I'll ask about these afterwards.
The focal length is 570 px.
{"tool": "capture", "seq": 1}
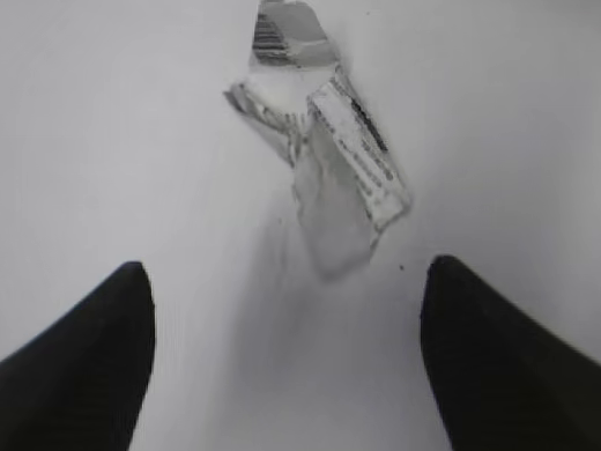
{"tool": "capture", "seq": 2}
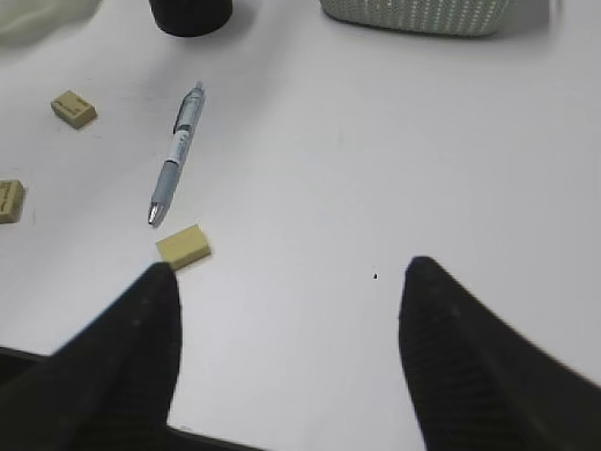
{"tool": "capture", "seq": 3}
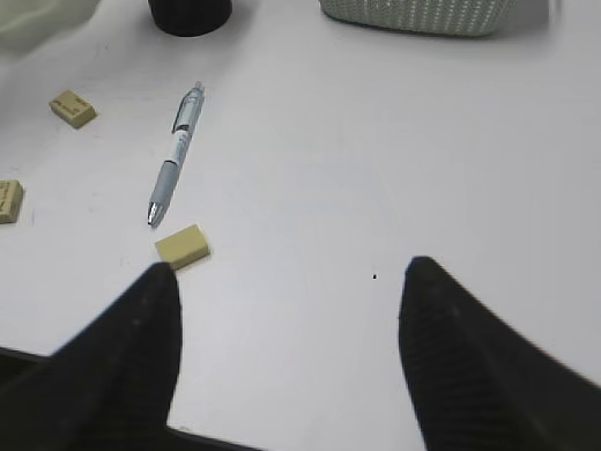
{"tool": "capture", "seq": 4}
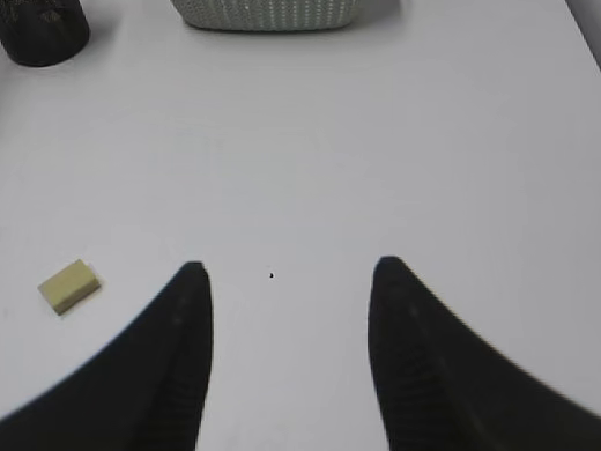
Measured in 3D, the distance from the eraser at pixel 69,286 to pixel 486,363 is 31.6 centimetres.
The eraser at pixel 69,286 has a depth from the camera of 35.0 centimetres.
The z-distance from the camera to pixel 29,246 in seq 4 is 37.8 centimetres.
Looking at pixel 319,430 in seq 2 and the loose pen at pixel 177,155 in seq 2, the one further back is the loose pen at pixel 177,155 in seq 2.
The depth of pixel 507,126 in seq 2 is 42.1 centimetres.
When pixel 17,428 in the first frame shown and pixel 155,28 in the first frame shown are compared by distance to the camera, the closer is pixel 17,428 in the first frame shown.
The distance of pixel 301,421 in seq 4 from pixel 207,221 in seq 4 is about 14.3 centimetres.
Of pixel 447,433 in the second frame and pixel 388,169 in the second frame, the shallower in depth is pixel 447,433 in the second frame.
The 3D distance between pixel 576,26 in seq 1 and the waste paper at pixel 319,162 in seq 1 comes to 9.1 centimetres.
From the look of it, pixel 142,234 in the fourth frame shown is 38.0 centimetres from the camera.
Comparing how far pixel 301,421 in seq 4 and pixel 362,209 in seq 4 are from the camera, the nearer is pixel 301,421 in seq 4.
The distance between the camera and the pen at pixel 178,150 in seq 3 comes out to 41.8 centimetres.
